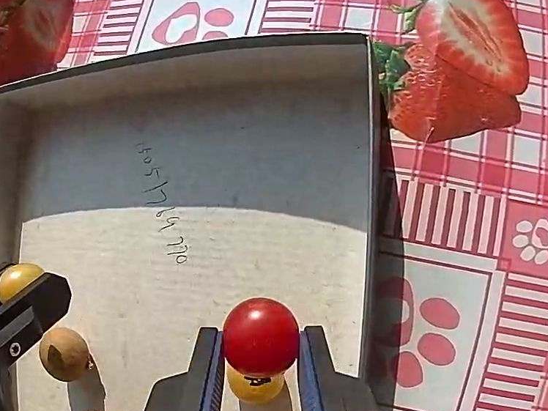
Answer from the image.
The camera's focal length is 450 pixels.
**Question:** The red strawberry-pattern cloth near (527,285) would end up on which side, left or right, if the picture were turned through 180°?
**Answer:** left

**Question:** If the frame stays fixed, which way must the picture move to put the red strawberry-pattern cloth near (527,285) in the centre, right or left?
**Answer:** left

